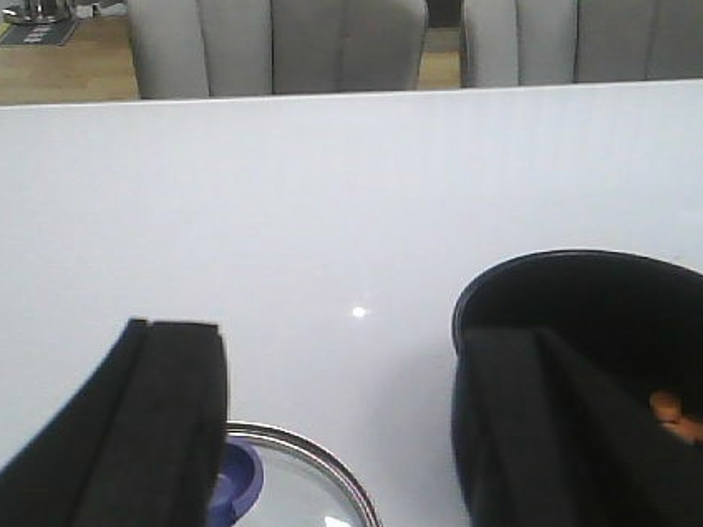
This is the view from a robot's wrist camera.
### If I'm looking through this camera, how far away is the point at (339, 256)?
I'd estimate 25.2 inches.

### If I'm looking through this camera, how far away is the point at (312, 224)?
I'd estimate 26.8 inches.

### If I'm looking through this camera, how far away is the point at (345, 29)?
I'd estimate 52.8 inches.

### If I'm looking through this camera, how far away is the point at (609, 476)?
I'd estimate 3.4 inches.

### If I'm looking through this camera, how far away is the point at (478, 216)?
I'd estimate 27.5 inches.

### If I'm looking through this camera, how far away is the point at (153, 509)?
I'd estimate 3.1 inches.

